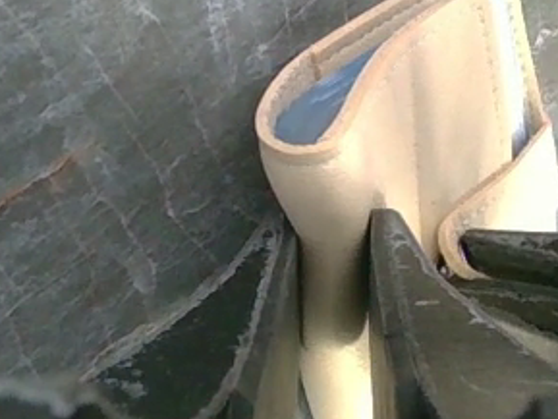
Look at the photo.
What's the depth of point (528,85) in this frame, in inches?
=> 6.9
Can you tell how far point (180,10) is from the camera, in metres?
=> 0.129
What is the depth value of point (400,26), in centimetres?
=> 15.0
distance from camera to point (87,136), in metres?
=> 0.123
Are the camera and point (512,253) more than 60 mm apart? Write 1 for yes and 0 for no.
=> 1
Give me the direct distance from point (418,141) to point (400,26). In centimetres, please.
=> 2.2
